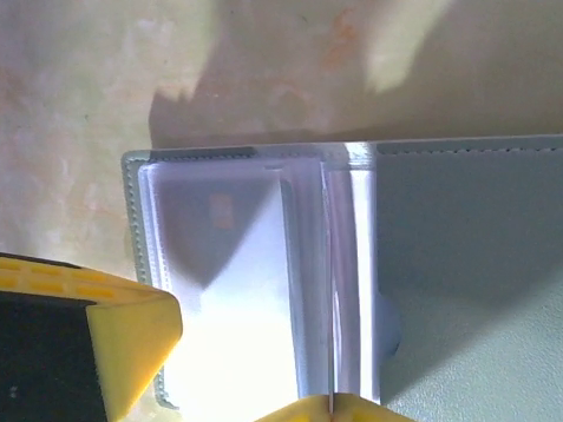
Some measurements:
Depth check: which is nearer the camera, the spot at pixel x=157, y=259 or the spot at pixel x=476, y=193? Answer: spot at pixel x=476, y=193
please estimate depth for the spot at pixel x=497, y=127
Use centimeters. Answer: 10.8
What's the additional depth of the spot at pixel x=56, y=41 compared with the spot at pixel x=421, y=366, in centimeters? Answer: 7.8
